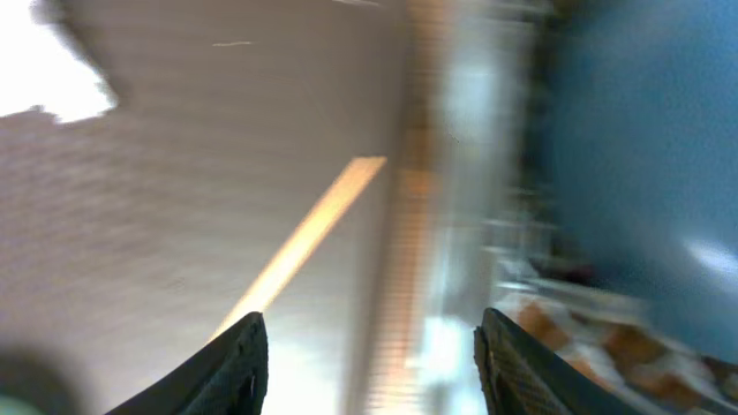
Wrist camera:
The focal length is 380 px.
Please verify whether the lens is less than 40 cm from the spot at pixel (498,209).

yes

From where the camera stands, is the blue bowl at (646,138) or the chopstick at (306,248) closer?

The blue bowl is in front.

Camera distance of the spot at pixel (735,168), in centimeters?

13.2 cm, roughly.

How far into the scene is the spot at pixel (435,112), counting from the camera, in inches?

It's about 9.4 in away.

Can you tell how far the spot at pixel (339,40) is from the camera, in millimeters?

It's about 245 mm away.

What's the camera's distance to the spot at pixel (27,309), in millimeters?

That's 234 mm.

